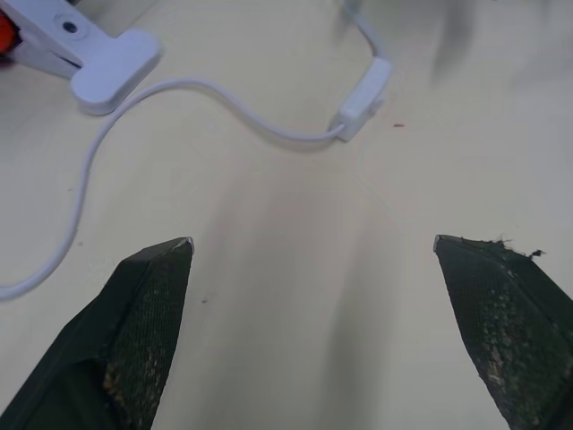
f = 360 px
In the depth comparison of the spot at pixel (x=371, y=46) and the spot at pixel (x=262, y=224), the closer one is the spot at pixel (x=262, y=224).
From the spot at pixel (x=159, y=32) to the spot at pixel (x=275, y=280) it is 22.0 centimeters.
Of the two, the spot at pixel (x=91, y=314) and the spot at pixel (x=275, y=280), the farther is the spot at pixel (x=275, y=280).
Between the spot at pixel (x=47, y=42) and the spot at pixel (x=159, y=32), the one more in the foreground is the spot at pixel (x=47, y=42).
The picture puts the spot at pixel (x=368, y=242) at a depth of 19.0 centimeters.
